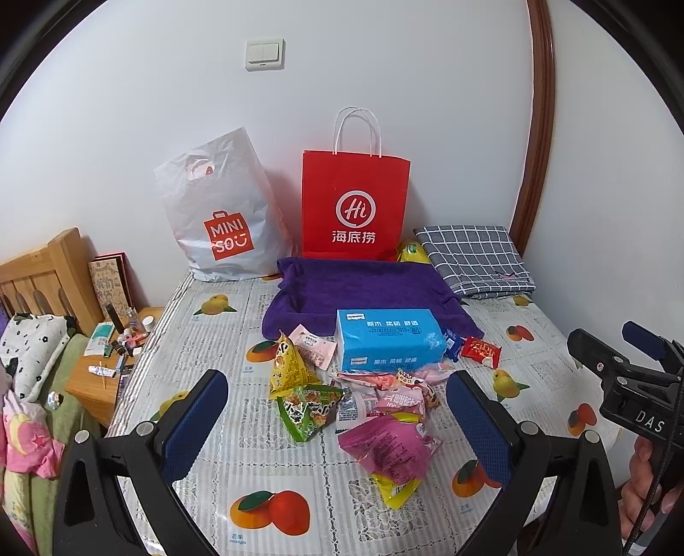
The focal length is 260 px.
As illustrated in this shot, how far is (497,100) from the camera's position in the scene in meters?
0.484

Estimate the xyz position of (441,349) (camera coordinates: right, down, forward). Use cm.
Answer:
(15.2, 7.5, 35.9)

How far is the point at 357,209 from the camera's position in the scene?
0.537m

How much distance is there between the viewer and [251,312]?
1.550 ft

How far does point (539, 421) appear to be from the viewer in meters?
0.284

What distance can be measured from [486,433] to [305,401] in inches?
9.08

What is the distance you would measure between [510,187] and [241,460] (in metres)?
0.941

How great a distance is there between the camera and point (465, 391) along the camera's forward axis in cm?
8.7

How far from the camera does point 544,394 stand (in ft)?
1.066

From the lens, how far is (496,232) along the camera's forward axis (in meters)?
0.688

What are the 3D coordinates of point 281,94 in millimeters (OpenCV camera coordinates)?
(-127, -462, 458)

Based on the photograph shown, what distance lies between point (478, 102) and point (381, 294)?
60.3 centimetres

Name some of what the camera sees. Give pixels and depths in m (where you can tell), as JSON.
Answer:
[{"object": "bench", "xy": [299, 479], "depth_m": 0.235}, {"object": "snack packets", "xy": [368, 402]}, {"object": "purple basket", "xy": [359, 287], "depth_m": 0.563}]

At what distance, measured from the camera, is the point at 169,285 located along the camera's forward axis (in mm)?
694

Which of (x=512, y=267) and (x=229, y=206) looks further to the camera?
(x=512, y=267)

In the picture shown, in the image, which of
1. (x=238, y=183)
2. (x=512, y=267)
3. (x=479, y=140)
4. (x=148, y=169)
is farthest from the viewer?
(x=512, y=267)

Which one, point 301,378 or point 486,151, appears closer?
point 301,378

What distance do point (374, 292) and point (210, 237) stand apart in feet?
1.198
